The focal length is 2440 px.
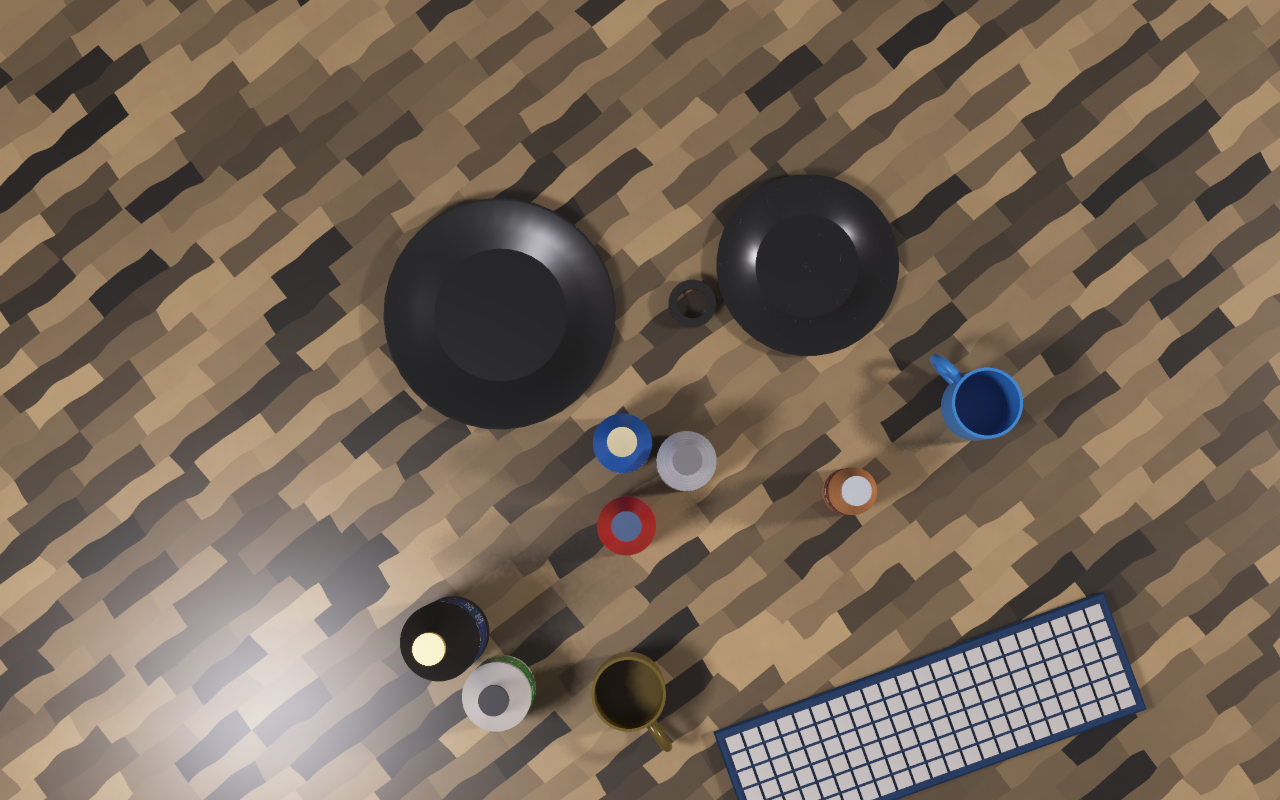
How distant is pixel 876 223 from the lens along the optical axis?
2.566 metres

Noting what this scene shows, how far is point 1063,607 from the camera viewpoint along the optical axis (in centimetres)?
254.9

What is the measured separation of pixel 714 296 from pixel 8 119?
77.1 cm

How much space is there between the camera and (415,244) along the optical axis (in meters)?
2.558

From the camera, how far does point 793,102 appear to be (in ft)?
8.479

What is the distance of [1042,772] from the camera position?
2.554 m

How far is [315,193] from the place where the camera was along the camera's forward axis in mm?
2580

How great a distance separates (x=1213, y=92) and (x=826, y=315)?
0.475 metres

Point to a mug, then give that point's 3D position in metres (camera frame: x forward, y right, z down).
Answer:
(631, 695), at (2.554, -0.009, 0.310)

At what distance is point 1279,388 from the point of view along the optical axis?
2.571 meters

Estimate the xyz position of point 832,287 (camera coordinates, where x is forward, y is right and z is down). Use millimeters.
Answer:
(2572, 203, -119)

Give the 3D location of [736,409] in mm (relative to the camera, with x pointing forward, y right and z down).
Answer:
(2571, 102, 10)

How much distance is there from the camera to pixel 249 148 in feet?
8.473

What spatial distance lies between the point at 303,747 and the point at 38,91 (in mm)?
749

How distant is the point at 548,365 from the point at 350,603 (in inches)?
12.81
